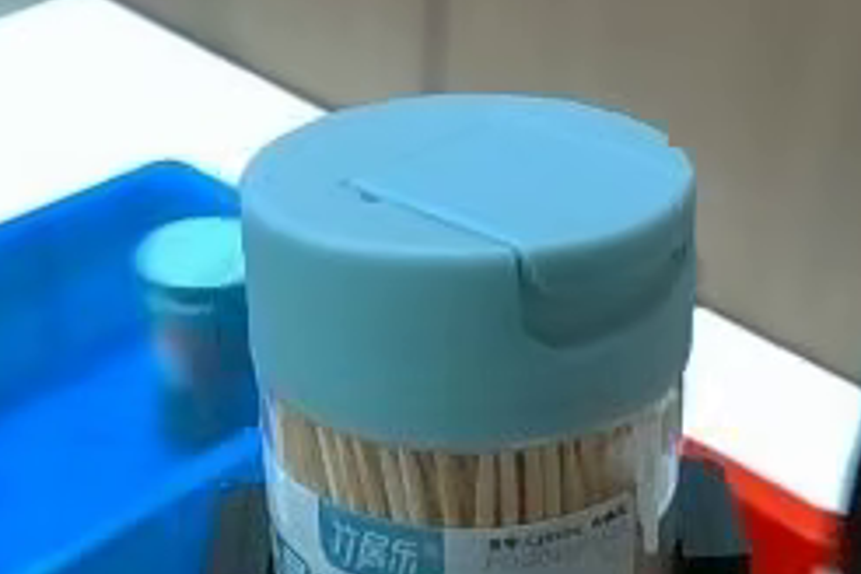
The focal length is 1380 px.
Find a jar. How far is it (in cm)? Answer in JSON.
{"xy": [470, 264], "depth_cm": 12.1}
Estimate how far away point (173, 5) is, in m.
0.880
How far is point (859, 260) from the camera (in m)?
0.578
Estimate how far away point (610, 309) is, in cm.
12.4
